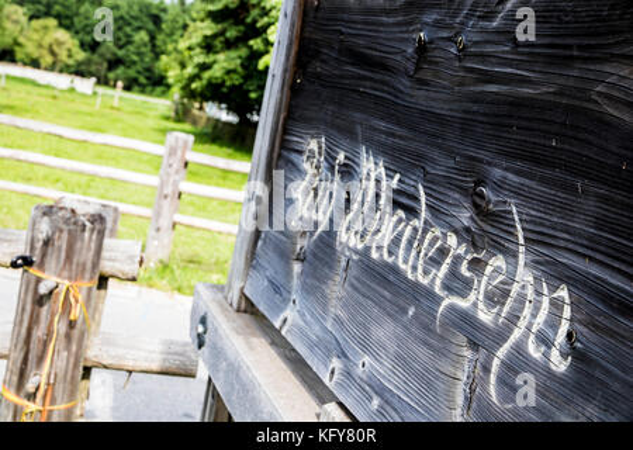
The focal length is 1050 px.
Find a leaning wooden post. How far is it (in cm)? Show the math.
Location: (100, 287)
Edges: (80, 416), (97, 203)
Size in pixels = sqrt((97 - 80)^2 + (416 - 203)^2) = 214 px
Actual size: about 50.0 cm
Distance from the camera = focal length * actual size / size in pixels = 1050 * 50.0 / 214 = 245.3 cm
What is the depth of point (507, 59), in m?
1.322
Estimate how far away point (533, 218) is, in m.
1.284
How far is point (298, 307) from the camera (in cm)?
160.4
